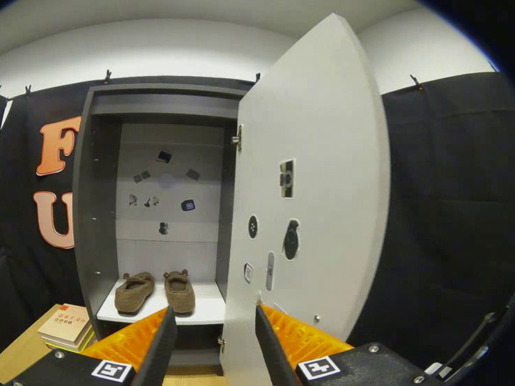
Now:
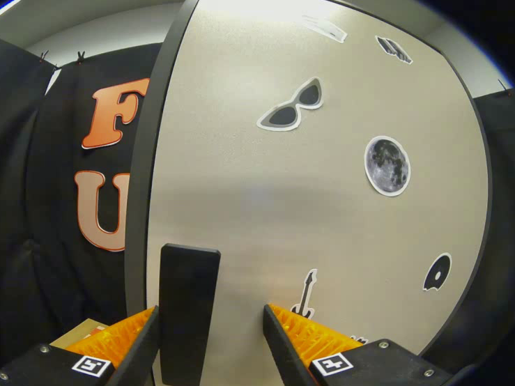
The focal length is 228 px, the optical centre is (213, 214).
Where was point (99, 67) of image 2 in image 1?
[42, 102]
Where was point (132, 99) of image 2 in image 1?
[69, 135]
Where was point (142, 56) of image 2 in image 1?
[75, 94]
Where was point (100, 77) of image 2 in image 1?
[44, 112]
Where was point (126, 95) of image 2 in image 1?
[65, 131]
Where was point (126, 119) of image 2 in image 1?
[66, 152]
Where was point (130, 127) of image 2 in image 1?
[70, 158]
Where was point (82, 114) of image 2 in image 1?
[33, 146]
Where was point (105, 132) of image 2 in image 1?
[52, 162]
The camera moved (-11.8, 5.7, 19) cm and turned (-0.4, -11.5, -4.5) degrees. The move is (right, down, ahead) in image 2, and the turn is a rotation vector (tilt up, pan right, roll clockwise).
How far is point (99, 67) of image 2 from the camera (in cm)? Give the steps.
Match in image 1: (42, 102)
Lens distortion: too large to triangulate
Estimated depth ≈ 76.0 cm
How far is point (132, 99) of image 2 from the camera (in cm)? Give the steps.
Match in image 1: (69, 135)
Lens distortion: too large to triangulate
Estimated depth ≈ 76.1 cm
